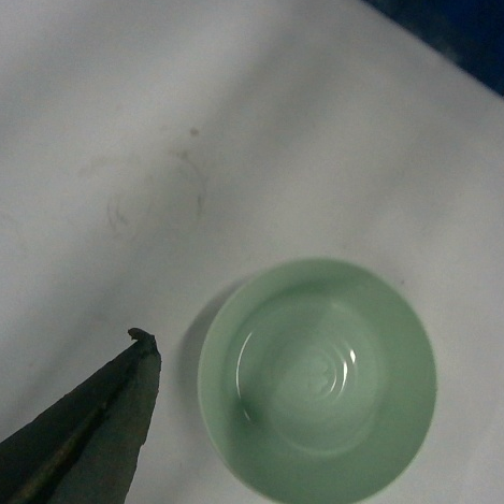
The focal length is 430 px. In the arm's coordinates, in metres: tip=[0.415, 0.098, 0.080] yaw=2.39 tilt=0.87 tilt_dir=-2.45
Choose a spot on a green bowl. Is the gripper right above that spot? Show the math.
Green bowl: at (316, 378)
Where the gripper would land: (279, 382)
Gap right in the picture: about 0.022 m
Gap up in the picture: about 0.001 m
Picture right, in the arm's axes = (cos(yaw), sin(yaw)) = (cos(2.39), sin(2.39)) = (-0.731, 0.683)
Picture up, in the arm's axes = (-sin(yaw), cos(yaw)) = (-0.683, -0.731)
Move = gap right * picture right + gap up * picture up = 0.022 * (-0.731, 0.683) + 0.001 * (-0.683, -0.731) = (-0.017, 0.014) m
Target = tip + move = (0.415, 0.098) + (-0.017, 0.014) = (0.398, 0.112) m
Length of the move = sqrt((-0.017)^2 + 0.014^2) = 0.022 m
Lined up (within 0.02 m)? 0.022 >= 0.02, so no
